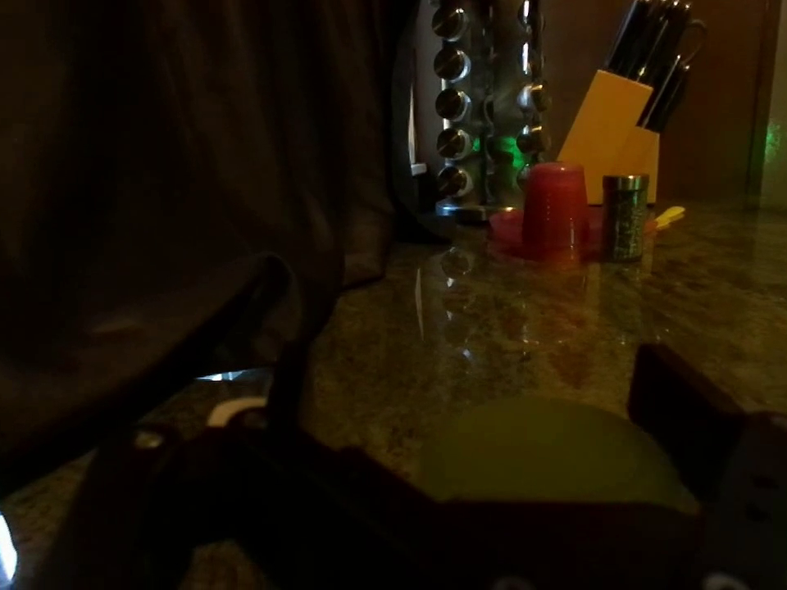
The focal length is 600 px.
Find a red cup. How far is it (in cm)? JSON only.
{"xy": [555, 208], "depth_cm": 65.5}
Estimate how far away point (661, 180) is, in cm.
103.2
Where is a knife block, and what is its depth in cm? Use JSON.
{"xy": [607, 122], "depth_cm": 96.1}
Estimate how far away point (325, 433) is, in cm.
32.5
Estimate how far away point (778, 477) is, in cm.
9.2
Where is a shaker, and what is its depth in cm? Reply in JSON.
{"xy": [625, 217], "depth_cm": 62.4}
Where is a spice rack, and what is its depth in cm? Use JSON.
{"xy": [484, 107], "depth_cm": 89.5}
